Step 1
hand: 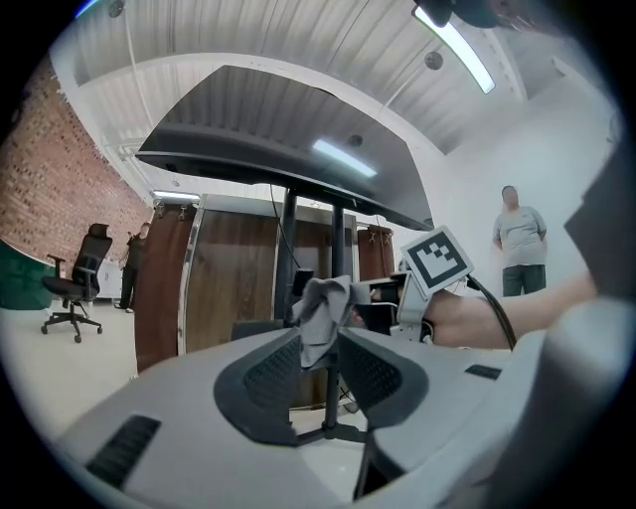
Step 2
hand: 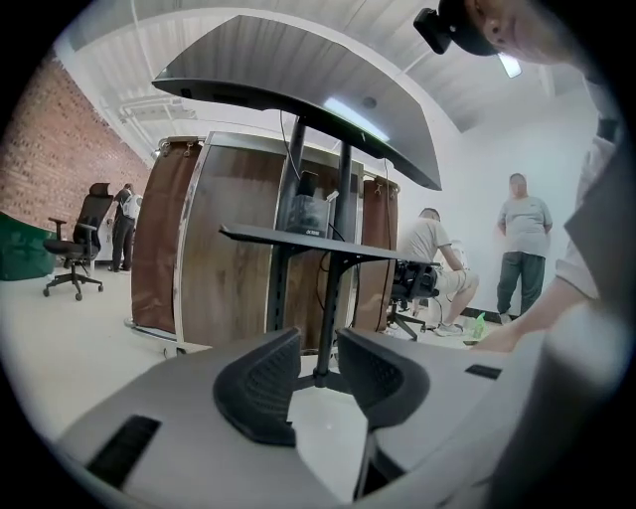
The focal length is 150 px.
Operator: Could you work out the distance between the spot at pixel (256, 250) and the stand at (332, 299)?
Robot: ~34.4 cm
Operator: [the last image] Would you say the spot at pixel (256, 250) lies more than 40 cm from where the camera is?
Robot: Yes
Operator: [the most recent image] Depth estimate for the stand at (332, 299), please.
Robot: ~52.5 cm
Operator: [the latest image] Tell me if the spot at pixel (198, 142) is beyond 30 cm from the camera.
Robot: Yes
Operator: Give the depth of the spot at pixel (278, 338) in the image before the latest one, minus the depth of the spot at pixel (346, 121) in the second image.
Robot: -30.9 cm
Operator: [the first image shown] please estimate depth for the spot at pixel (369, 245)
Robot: ~82.6 cm
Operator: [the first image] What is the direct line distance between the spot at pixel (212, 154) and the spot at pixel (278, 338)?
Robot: ~49.1 cm
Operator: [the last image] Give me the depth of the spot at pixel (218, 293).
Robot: ~50.5 cm
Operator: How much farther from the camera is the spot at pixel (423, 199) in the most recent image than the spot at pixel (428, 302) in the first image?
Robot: 224.8 cm
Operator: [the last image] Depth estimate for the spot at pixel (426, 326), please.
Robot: ~123.9 cm
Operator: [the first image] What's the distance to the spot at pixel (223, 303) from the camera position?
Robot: ~52.0 cm
